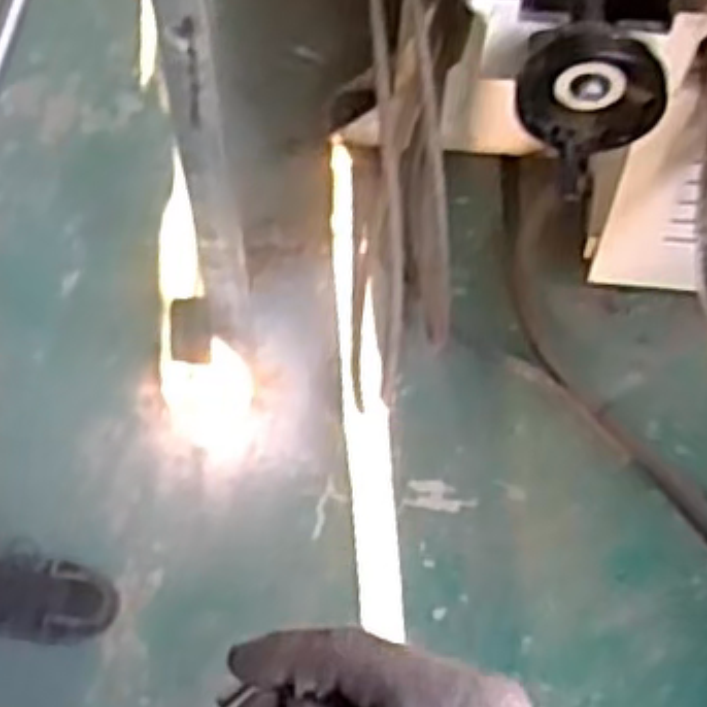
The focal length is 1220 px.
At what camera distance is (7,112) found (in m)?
1.937

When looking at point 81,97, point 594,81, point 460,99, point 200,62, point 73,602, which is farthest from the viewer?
point 81,97

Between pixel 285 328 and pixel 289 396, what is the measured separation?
104mm

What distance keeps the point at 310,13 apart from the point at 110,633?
3.823 ft

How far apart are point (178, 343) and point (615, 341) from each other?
0.640 meters

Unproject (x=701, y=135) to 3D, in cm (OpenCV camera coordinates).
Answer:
(42.1, -26.4, 149.6)

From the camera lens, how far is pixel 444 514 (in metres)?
1.633

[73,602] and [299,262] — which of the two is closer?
[73,602]

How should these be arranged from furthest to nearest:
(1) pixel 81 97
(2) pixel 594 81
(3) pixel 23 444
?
(1) pixel 81 97 > (3) pixel 23 444 > (2) pixel 594 81

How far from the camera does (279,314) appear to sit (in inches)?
68.89

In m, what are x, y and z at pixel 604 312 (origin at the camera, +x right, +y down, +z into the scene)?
(0.364, -0.060, 1.785)

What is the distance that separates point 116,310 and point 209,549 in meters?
0.415

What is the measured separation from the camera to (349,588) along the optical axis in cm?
157.2

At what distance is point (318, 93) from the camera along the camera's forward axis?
1.955 metres

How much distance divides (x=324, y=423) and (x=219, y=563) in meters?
0.243

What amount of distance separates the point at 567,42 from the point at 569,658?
727 mm

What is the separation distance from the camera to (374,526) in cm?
161.7

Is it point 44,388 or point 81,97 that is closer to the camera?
point 44,388

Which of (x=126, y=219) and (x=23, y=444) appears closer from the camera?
(x=23, y=444)

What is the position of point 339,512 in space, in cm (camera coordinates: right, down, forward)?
(-2.0, 21.2, 162.6)

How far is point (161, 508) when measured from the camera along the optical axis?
161.3 centimetres

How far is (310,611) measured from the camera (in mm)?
1554

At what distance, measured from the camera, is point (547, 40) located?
51.33 inches
